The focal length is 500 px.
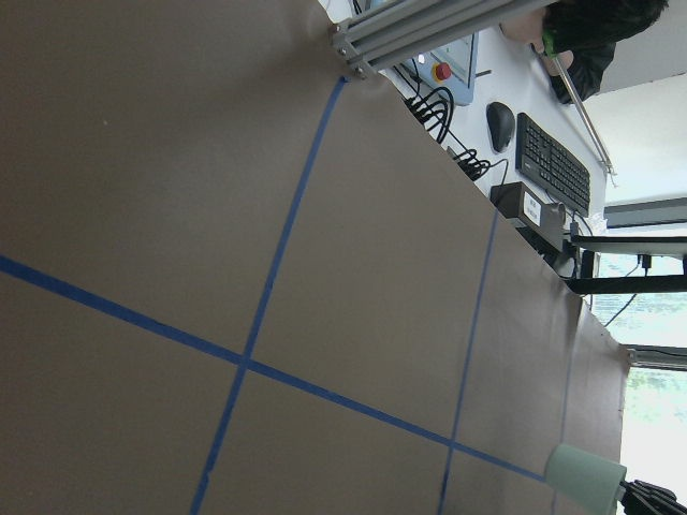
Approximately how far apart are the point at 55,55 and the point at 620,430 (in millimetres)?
1438

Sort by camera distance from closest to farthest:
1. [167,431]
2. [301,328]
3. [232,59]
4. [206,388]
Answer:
[167,431] < [206,388] < [232,59] < [301,328]

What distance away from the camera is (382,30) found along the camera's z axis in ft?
1.786

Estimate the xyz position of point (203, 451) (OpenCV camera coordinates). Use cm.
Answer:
(-12.6, 17.3, 45.0)

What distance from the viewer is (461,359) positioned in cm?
76.1

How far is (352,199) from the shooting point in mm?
605

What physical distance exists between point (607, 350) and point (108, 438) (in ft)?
3.925

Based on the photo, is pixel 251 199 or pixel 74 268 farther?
pixel 251 199

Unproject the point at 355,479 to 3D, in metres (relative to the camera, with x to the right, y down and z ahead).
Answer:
(0.015, 0.259, 0.587)

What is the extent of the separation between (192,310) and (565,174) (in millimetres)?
1181

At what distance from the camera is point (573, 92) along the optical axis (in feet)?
4.336

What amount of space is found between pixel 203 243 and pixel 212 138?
9.9cm

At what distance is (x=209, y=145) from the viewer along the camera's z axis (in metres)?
0.468

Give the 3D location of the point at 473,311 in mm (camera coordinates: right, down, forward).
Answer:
(208, 83, 796)

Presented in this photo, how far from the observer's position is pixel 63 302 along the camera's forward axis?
374 mm

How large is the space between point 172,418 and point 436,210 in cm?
46.5

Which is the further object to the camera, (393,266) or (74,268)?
(393,266)

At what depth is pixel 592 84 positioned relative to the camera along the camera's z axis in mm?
1346

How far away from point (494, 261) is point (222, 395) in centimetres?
54.8

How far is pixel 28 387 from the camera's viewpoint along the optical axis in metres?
0.355

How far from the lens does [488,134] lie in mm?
1063

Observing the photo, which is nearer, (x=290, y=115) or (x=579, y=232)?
(x=290, y=115)

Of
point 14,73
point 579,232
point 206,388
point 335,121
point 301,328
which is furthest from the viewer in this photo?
point 579,232
